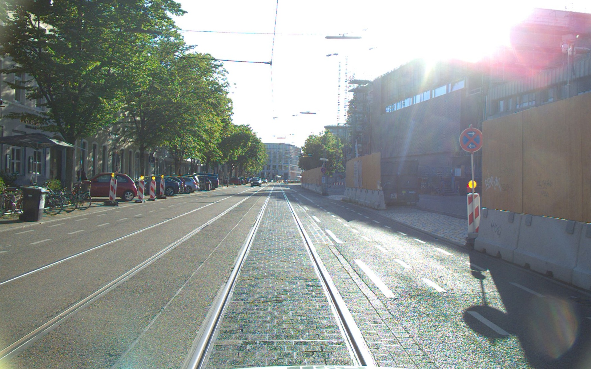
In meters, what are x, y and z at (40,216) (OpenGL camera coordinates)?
(-8.40, -1.09, -16.06)

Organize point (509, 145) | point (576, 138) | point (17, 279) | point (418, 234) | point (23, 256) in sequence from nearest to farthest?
point (17, 279) → point (576, 138) → point (23, 256) → point (509, 145) → point (418, 234)

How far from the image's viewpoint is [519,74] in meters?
57.8

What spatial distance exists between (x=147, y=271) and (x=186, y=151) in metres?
40.5

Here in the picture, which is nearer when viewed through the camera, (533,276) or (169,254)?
(533,276)

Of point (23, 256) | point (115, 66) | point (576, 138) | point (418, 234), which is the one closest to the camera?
point (576, 138)

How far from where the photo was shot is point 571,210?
8.63 metres

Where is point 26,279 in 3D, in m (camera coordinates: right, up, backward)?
(-3.84, -1.31, -6.97)

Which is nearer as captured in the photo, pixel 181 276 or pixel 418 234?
pixel 181 276

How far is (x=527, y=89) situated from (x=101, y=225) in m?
46.1

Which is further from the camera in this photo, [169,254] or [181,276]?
[169,254]

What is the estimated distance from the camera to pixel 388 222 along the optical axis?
18872 millimetres

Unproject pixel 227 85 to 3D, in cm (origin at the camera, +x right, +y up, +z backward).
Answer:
(-547, 695, -3750)

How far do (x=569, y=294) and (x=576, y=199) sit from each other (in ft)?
5.72

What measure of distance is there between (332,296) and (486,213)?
7034mm

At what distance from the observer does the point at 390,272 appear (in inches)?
334

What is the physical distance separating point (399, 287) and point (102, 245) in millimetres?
6551

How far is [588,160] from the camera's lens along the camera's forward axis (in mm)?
8095

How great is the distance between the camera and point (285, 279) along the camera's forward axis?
7540 millimetres

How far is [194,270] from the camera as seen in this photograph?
8043 millimetres

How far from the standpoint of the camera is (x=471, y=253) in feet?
37.5

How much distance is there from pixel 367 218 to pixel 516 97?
3915 cm

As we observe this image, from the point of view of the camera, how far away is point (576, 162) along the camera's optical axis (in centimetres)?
843
